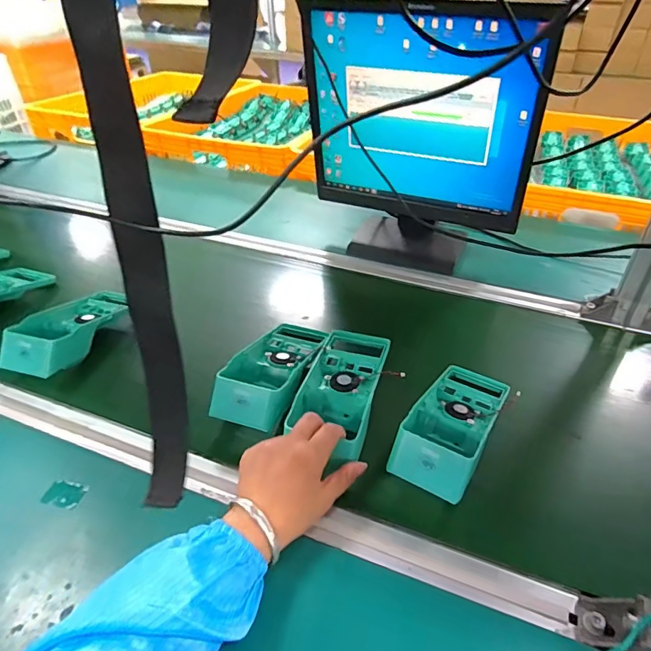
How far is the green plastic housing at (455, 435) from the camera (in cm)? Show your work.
Edges: (472, 371), (419, 488)
Physical size ≈ 14.1 cm
Size in pixels = √((472 - 419)² + (488 - 371)²) = 128 px
Focal length ≈ 450 px
Depth = focal length · physical size / size in pixels = 450 · 14.1 / 128 = 49.6 cm
